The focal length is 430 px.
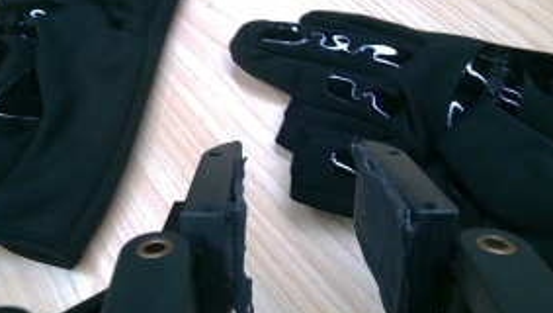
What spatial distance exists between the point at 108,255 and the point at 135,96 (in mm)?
69

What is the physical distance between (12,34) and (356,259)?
7.44 inches

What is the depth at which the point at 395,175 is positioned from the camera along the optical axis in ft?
0.277

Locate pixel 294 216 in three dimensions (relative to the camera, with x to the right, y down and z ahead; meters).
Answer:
(0.007, 0.024, 0.173)

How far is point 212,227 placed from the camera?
7.1 centimetres

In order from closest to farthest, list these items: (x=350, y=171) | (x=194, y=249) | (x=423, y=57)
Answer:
(x=194, y=249) < (x=350, y=171) < (x=423, y=57)

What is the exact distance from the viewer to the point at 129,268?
0.062 m

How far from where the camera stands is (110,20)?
7.95 inches

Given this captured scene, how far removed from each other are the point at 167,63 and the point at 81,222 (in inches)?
3.37

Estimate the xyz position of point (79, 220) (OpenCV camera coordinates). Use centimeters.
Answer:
(-7.6, 2.4, 16.1)

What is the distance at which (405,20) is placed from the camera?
0.208 metres

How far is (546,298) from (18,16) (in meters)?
0.236

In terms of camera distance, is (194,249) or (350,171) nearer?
(194,249)

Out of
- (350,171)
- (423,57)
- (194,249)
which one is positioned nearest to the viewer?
(194,249)

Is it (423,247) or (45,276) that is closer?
(423,247)

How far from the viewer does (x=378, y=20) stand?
0.197 metres

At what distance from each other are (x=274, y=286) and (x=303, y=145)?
0.055 m

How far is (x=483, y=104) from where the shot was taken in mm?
174

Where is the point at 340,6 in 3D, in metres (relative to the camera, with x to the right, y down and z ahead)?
(0.032, -0.075, 0.213)

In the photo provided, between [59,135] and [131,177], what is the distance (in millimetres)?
34

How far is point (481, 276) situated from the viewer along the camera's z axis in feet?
0.204

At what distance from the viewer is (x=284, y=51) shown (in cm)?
18.6
